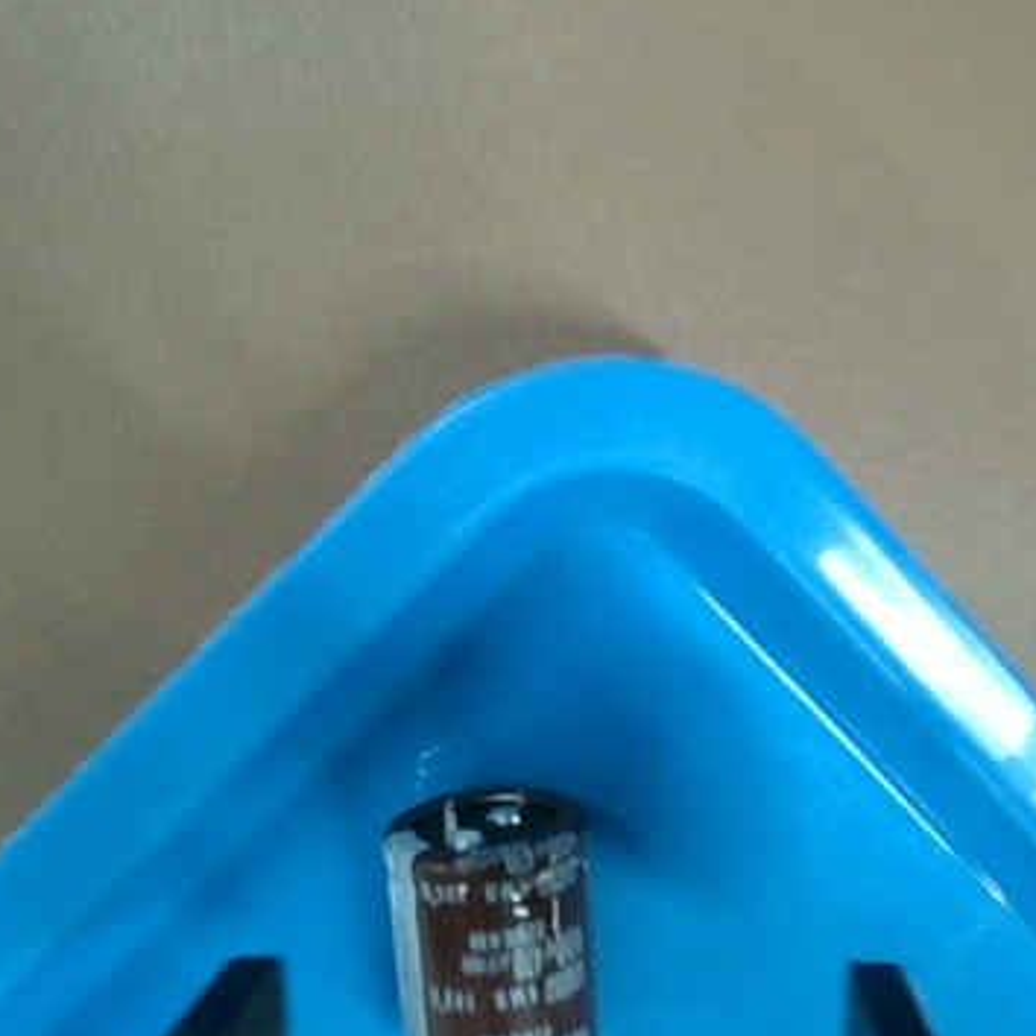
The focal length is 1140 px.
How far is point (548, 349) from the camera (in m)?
0.170
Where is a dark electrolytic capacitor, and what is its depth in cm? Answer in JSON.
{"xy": [487, 867], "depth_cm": 15.3}
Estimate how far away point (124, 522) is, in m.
0.172
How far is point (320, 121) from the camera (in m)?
0.162
